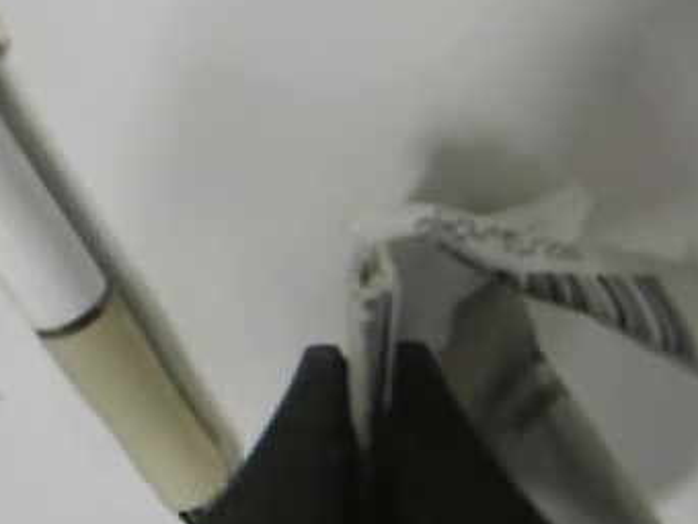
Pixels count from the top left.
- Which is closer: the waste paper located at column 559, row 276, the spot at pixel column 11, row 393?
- the waste paper located at column 559, row 276
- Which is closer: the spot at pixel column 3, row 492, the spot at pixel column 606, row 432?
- the spot at pixel column 606, row 432
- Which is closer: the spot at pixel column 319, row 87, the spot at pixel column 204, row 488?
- the spot at pixel column 319, row 87
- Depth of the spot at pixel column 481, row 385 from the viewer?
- roughly 0.132m
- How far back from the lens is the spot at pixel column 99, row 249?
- roughly 0.138m
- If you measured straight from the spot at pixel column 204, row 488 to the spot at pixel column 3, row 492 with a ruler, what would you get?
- roughly 0.043m
